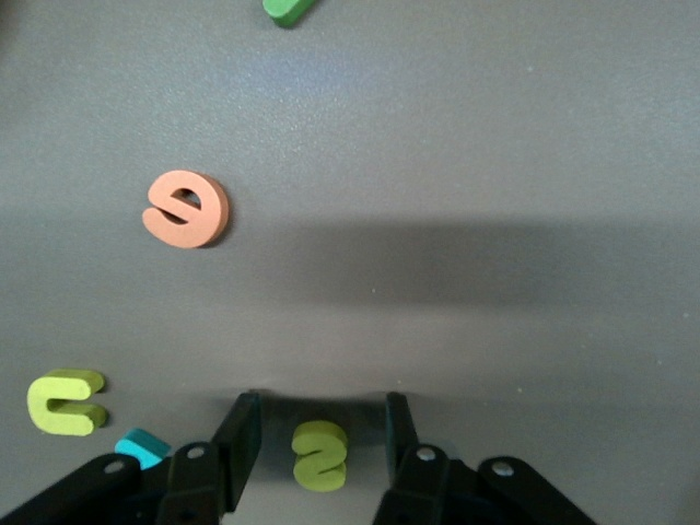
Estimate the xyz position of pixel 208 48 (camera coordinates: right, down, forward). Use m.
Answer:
(-0.047, -0.070, 0.137)

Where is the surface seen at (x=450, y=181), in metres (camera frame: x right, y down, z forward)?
(0.033, -0.028, 0.142)

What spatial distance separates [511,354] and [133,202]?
144 mm

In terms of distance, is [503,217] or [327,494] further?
[327,494]

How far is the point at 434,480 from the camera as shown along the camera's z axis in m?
0.104

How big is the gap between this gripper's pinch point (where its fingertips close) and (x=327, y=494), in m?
0.031

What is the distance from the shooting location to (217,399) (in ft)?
0.525

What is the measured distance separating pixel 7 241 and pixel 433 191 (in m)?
0.153

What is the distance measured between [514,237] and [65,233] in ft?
0.520

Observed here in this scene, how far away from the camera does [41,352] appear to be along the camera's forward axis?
0.522 ft

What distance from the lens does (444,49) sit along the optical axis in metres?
0.134

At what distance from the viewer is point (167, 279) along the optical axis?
0.499 ft

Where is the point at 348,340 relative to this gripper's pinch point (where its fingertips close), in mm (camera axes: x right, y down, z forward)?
(9, -32, -10)

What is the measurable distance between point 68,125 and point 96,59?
2.4cm

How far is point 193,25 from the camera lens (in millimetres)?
136

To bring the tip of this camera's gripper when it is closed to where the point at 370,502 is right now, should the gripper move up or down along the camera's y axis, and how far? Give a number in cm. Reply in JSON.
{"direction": "down", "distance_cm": 3.4}

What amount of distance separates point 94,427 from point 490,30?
7.71 inches

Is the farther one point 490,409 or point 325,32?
point 490,409

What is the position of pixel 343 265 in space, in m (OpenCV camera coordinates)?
(-0.003, 0.000, 0.148)

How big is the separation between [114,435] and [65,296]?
58 mm

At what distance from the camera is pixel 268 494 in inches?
6.57

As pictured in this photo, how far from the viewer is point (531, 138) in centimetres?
13.8

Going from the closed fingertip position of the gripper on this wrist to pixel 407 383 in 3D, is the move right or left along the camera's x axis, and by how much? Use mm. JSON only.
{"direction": "right", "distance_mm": 31}

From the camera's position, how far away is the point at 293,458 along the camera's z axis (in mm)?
163
